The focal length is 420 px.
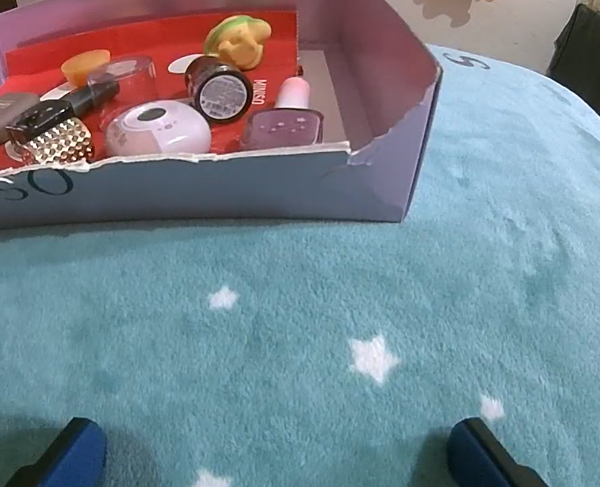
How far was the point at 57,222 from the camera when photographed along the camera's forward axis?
6.06 inches

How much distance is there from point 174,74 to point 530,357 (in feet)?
0.874

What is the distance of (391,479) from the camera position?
0.096 metres

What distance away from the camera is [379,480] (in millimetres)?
96

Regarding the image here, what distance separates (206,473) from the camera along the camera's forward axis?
9.5cm

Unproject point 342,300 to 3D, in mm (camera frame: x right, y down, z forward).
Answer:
(14, 19, 137)

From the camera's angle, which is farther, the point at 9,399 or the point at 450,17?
the point at 450,17

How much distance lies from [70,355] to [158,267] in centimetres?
4.5

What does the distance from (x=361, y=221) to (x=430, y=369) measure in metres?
0.066

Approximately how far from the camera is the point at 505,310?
13.7cm

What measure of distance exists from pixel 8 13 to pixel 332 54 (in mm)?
280

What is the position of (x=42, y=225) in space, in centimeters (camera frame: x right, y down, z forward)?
(-11.2, -1.1, 15.6)

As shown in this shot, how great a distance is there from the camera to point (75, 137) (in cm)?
16.9

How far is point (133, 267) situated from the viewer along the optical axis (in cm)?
14.3

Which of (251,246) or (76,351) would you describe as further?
(251,246)

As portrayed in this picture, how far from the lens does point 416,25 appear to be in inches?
44.76

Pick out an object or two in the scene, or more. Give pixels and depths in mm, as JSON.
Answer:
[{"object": "round dark jar", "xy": [222, 90], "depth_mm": 193}, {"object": "pale pink oval case", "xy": [156, 126], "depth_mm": 163}, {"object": "purple nail polish bottle", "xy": [284, 124], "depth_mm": 172}, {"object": "yellow-green toy", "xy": [238, 34], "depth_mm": 229}]

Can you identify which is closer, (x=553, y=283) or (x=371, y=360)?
(x=371, y=360)
